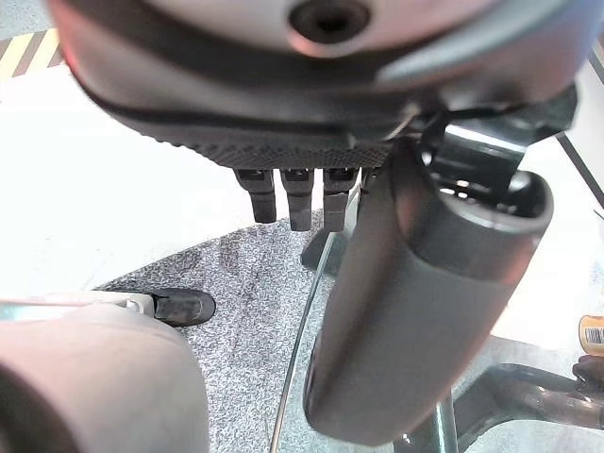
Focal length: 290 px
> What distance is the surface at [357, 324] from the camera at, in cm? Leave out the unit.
6.2
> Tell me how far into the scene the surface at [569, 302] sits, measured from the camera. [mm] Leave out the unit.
367
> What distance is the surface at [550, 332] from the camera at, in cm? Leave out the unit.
35.2
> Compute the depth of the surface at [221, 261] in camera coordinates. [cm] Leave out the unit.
56.4
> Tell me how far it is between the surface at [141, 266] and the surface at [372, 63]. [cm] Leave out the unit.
57.9
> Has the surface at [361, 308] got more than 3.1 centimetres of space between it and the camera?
Yep.
